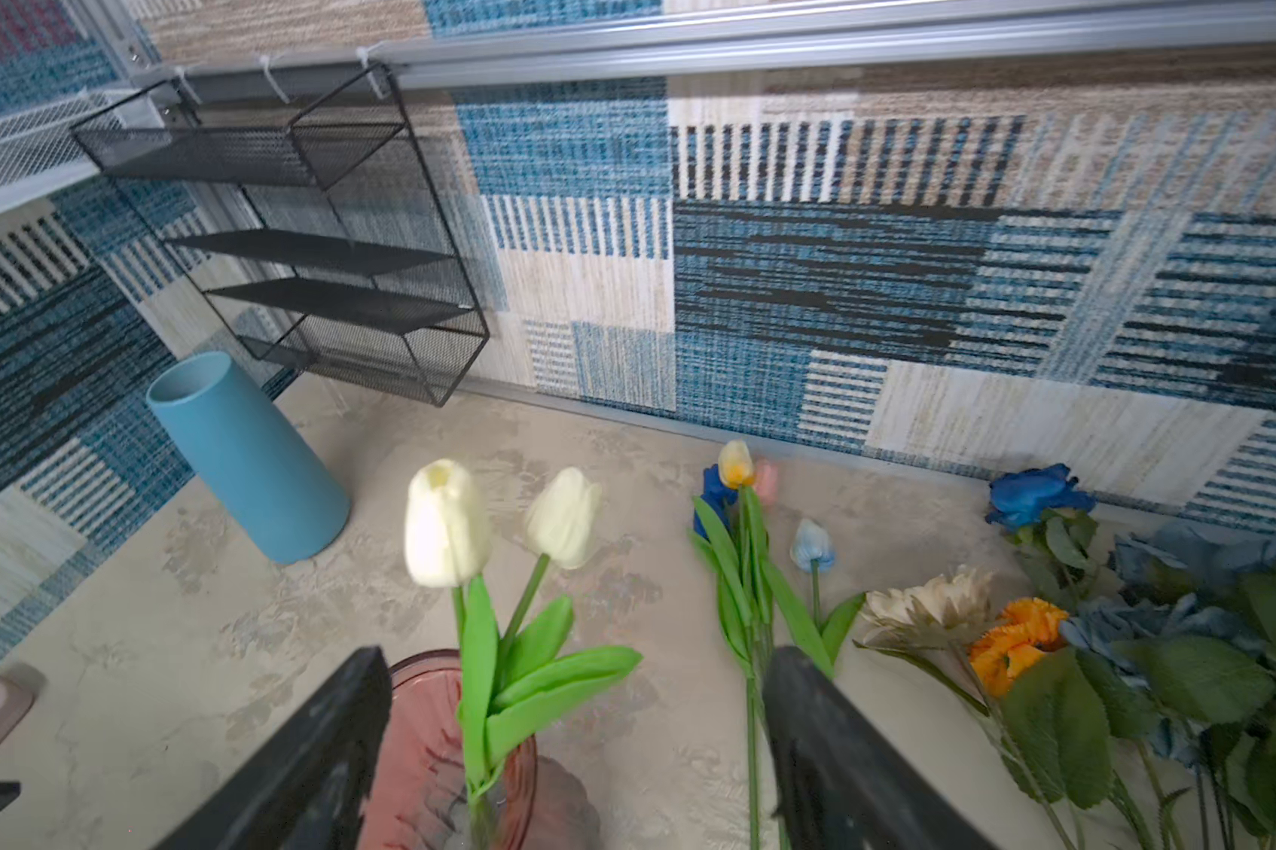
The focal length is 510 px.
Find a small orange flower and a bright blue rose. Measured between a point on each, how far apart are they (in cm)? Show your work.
Small orange flower: at (1021, 634), depth ≈ 36.0 cm
Bright blue rose: at (1036, 495), depth ≈ 42.0 cm
Gap in the image plane ≈ 10.4 cm
Depth gap = 42.0 - 36.0 = 6.0 cm
Straight-line distance = √(gap in the image plane² + depth gap²) = √(10.4² + 6.0²) = 12.0 cm
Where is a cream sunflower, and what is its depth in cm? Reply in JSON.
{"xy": [934, 600], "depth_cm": 36.7}
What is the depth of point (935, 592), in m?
0.367
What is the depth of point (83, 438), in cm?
63.0
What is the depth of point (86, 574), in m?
0.654
